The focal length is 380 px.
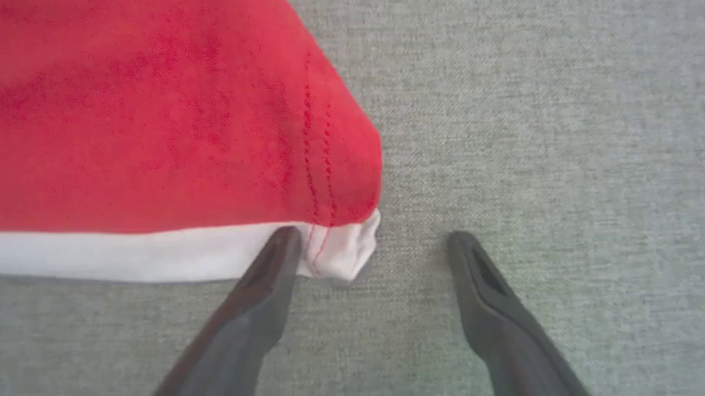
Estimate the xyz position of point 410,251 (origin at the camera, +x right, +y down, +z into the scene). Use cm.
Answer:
(1.5, 1.4, 9.7)

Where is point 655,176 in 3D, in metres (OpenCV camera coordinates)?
(0.080, -0.006, 0.098)

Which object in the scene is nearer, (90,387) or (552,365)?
(552,365)

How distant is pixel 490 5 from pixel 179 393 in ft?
0.385

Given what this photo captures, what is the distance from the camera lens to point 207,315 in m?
0.096

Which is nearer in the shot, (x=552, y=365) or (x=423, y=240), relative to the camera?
(x=552, y=365)

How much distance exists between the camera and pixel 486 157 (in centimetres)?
10.0

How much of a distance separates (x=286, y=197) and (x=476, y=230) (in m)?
0.049

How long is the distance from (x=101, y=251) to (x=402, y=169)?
0.081 m

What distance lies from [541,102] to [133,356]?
124mm

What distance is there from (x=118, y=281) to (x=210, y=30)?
71mm

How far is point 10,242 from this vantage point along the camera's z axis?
10.1 cm

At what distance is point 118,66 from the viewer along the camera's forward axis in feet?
0.344

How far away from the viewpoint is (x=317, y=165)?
0.320 feet

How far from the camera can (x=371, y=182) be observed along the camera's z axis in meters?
0.097

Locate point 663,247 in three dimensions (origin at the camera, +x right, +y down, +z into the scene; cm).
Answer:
(8.0, 1.3, 9.6)

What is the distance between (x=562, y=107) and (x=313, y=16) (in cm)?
7.3

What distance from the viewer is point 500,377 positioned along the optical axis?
0.076 meters

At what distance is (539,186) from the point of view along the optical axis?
3.86 inches

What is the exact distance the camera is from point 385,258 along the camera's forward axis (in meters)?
0.097

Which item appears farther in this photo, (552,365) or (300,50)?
(300,50)
